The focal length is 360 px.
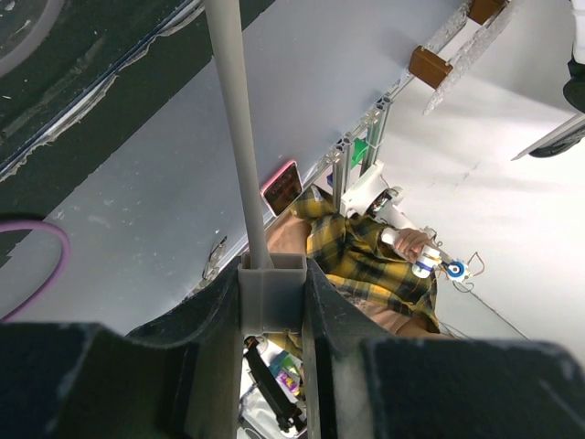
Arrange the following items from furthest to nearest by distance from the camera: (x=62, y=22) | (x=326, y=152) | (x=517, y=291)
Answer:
(x=517, y=291) → (x=326, y=152) → (x=62, y=22)

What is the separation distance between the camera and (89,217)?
31.9 centimetres

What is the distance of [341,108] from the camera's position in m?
0.590

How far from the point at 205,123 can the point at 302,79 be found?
0.149m

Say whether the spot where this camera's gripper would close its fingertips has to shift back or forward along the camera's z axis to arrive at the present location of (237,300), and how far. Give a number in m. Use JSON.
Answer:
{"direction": "back", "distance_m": 0.039}

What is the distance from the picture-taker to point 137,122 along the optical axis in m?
0.287

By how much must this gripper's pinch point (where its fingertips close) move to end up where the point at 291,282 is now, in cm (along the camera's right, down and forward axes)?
(0.6, 0.3, -2.4)

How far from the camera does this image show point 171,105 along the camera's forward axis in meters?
0.302

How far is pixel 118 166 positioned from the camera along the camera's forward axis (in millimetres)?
304

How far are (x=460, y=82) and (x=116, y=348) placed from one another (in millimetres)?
1155

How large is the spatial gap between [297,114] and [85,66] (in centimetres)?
30.1

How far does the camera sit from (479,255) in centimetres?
180.8

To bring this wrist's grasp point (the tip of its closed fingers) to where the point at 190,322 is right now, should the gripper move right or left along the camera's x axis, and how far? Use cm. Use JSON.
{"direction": "left", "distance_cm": 1.7}

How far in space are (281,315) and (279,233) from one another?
91.8 cm

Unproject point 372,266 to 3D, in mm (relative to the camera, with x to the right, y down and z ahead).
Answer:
(285, 157, 1257)

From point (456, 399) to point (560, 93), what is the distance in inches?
41.20

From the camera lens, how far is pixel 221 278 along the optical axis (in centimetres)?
11.5

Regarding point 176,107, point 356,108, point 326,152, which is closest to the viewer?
point 176,107

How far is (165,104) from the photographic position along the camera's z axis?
29.8 cm

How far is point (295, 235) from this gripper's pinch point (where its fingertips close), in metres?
0.905

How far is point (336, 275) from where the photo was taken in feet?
3.738

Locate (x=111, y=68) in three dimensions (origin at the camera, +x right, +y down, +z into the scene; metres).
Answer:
(-0.122, -0.104, 0.240)

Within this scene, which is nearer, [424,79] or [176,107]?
[176,107]

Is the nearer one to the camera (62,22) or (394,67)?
(62,22)

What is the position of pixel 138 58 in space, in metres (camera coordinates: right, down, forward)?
(-0.107, -0.114, 0.249)

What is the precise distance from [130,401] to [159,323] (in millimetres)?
34

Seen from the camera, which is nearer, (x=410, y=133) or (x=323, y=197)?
(x=323, y=197)
